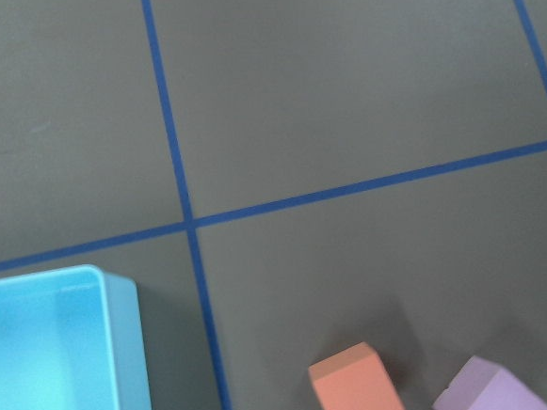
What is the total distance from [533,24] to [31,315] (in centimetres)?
60.9

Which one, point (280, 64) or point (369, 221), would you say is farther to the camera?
point (280, 64)

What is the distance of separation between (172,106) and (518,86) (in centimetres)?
36.7

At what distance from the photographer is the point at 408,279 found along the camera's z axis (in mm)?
433

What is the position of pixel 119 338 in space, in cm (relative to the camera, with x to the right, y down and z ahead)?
(-12.7, 11.0, 35.6)

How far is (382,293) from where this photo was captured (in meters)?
0.432

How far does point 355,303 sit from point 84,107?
0.354 metres

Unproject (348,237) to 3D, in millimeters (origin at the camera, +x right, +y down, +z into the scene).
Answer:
(76, 33, 443)

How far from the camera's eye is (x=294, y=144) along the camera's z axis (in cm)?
46.1

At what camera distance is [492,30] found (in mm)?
478

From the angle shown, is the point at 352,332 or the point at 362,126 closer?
the point at 352,332

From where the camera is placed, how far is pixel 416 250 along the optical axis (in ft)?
1.439

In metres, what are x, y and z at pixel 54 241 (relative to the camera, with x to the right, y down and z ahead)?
(-0.228, 0.038, 0.449)

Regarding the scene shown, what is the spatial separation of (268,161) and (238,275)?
0.122 metres

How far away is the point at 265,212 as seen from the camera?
0.449 metres

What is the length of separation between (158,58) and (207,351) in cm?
31.6

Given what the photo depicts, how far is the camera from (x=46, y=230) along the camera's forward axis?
1.479ft

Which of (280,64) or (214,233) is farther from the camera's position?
(280,64)

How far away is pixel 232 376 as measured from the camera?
1.387 ft

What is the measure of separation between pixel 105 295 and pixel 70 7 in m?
0.349

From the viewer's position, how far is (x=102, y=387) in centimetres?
41.9
